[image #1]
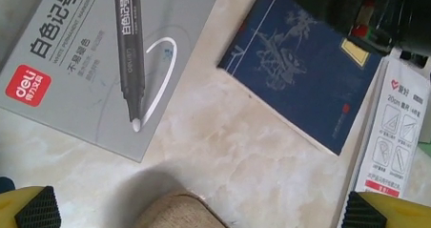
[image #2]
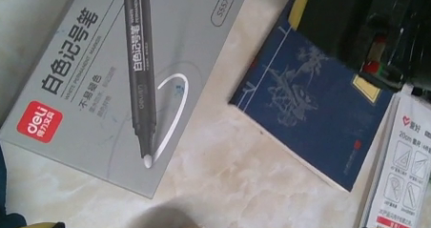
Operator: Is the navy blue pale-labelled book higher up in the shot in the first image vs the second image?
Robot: yes
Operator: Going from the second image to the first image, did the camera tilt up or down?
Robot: down
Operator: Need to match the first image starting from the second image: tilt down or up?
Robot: down
